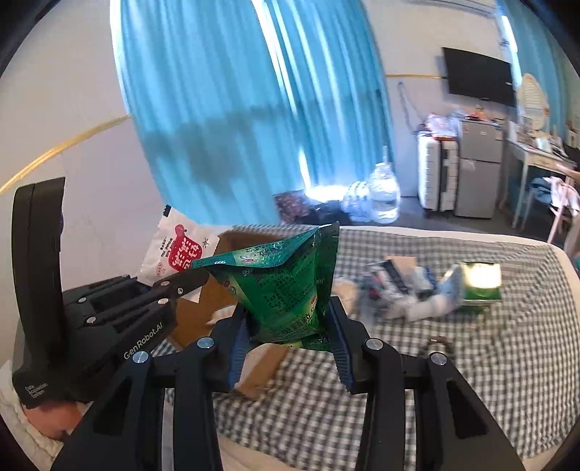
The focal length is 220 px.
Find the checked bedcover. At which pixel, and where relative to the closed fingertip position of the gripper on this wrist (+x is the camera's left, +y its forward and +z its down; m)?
(402, 333), offset (-0.200, 0.212, 0.127)

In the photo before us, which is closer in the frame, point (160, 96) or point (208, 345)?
point (208, 345)

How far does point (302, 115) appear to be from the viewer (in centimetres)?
185.7

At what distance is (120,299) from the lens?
0.12 metres

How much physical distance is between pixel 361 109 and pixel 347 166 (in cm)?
59.9

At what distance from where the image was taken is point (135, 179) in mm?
659

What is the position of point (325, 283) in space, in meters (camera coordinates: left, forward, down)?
(-0.015, 0.095, 0.018)

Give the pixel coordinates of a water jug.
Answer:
(384,192)

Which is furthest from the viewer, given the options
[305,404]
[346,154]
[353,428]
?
[346,154]

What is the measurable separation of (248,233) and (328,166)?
1.90 meters

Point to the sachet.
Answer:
[174, 250]

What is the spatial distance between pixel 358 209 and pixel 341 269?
1250mm

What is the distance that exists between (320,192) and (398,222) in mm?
858

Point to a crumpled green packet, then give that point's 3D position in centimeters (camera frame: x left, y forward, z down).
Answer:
(286, 279), at (0.1, 8.6, 1.4)

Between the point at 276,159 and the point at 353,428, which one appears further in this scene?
the point at 276,159

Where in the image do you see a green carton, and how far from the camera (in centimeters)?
(479, 283), 27.7 centimeters

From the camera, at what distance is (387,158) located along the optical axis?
1.79 meters

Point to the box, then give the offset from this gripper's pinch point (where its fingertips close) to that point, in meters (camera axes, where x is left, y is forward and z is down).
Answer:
[203,309], offset (0.192, 0.321, 0.111)

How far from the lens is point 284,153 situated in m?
1.87

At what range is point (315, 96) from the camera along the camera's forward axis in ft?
5.71

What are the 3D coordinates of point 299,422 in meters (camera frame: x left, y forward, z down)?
(-0.015, 0.262, 0.279)

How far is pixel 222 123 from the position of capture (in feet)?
3.60

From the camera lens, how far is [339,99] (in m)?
1.67
